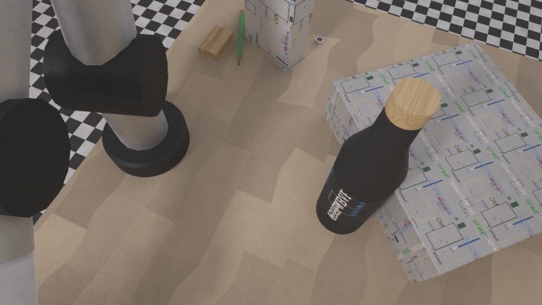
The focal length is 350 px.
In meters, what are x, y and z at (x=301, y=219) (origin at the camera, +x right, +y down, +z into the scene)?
(0.037, 0.081, 0.418)

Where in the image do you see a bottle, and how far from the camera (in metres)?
[375, 158], 0.266 metres

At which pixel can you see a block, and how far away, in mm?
[216,43], 522 mm

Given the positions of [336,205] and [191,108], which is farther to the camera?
[191,108]

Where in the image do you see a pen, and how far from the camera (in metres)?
(240, 36), 0.540 metres

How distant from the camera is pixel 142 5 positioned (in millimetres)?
1435

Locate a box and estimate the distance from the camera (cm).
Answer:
[453,160], 38.3 cm

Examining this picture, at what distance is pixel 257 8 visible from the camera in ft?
1.568

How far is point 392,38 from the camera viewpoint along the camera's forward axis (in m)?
0.561

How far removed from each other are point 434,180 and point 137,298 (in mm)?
342

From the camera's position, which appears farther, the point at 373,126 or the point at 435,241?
the point at 435,241

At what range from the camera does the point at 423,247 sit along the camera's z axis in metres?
0.340

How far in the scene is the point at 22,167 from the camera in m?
0.216

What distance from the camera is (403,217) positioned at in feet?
1.182

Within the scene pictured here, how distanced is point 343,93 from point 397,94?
20.2 centimetres

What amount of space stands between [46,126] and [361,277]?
1.102 ft

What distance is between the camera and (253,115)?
1.589 feet

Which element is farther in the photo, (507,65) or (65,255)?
(507,65)

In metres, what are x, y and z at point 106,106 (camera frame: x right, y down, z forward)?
(-0.150, -0.042, 0.318)

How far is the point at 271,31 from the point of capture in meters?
0.486

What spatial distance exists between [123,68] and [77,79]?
43 millimetres
